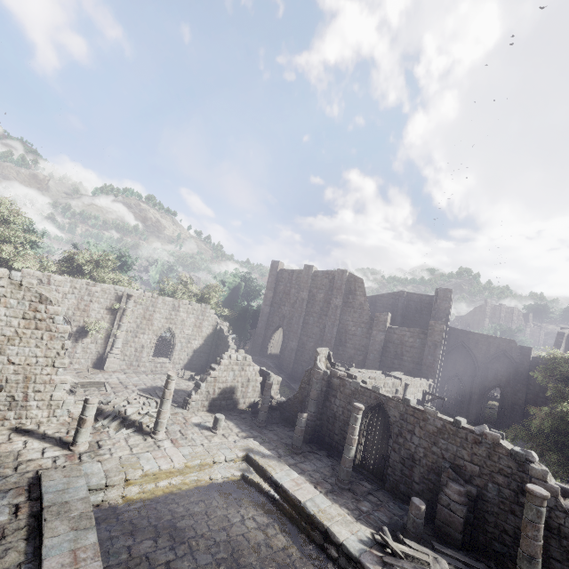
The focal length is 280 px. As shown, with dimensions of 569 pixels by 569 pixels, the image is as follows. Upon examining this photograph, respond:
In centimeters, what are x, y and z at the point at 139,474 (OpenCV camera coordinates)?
(-581, 759, 1138)

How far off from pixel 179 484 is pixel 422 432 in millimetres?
11751

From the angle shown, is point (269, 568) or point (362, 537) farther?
point (362, 537)

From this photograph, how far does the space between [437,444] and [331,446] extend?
256 inches

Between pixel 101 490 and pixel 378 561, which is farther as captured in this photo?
pixel 101 490

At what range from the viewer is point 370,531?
37.6ft

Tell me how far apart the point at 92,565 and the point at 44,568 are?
105 cm

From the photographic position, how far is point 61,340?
14.1 metres

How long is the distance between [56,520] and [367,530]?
10938 millimetres

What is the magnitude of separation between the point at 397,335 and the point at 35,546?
27117 mm

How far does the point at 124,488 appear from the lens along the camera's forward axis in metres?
11.0

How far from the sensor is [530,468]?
11.3 metres

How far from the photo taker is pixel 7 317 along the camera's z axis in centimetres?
1277

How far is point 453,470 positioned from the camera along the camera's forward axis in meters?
13.0

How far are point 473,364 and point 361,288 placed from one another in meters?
16.0

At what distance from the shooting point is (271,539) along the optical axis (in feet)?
33.7

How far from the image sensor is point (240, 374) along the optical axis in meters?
21.4

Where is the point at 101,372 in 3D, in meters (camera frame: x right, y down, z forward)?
(-14.67, 7.03, 22.84)

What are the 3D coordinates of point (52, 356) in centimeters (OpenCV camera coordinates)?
(-1131, 354, 1390)

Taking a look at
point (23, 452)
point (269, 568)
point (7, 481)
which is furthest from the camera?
point (23, 452)

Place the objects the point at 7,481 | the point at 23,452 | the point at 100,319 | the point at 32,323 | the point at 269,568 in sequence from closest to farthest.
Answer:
1. the point at 269,568
2. the point at 7,481
3. the point at 23,452
4. the point at 32,323
5. the point at 100,319

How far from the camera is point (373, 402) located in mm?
16547

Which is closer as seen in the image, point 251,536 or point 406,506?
point 251,536
